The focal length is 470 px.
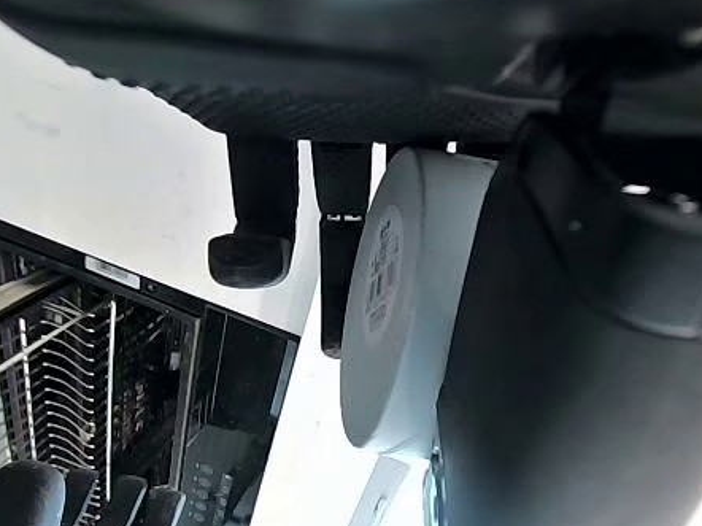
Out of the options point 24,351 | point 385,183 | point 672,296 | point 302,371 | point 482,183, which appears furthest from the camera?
point 24,351

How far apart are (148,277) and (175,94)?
0.442 metres

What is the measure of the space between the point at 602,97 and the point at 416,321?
0.135 ft

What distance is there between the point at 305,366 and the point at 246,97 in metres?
0.359

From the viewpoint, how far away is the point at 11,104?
1.440 ft

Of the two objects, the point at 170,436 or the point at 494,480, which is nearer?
the point at 494,480

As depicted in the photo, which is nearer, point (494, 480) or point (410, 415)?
point (494, 480)

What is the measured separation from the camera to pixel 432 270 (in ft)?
0.247

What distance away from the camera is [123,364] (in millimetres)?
560

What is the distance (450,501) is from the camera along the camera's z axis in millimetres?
69

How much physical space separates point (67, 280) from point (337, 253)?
462 millimetres

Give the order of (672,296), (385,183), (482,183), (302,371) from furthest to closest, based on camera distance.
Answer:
1. (302,371)
2. (385,183)
3. (482,183)
4. (672,296)

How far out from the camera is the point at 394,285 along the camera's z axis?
8.6 centimetres

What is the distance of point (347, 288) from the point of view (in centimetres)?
15.4

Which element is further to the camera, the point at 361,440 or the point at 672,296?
the point at 361,440

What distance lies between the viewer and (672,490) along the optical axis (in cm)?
5.0

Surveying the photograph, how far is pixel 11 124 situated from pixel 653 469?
540 mm

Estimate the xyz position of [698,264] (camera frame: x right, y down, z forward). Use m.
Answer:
(0.031, 0.000, 0.040)

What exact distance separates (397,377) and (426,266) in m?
0.019

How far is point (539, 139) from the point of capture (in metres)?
0.054

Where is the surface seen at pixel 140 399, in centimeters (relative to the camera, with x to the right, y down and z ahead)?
(-24.8, 16.3, 58.0)

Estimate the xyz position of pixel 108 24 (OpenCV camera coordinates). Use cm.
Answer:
(-2.4, -2.3, 4.9)

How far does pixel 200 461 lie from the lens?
1.911ft
